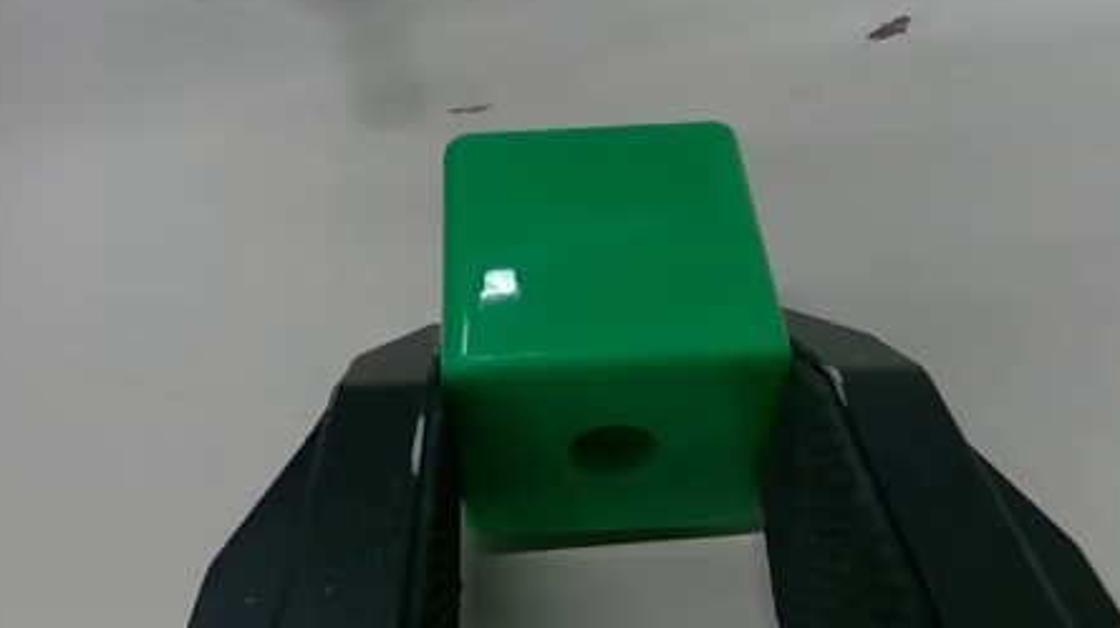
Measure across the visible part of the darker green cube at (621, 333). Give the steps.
True span ≈ 2.8 cm
Endpoints: (443, 346), (785, 323)
Span in pixels = √((785 - 443)² + (346 - 323)²) = 343 px
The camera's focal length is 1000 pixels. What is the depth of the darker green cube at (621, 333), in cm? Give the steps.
Depth = focal length × true span / span in pixels = 1000 × 2.8 / 343 = 8.2 cm
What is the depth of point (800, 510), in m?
0.079
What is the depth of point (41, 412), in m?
0.116
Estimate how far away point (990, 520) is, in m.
0.064
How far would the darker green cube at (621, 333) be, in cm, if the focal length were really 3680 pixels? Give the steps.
Depth = focal length × true span / span in pixels = 3680 × 2.8 / 343 = 30.0 cm
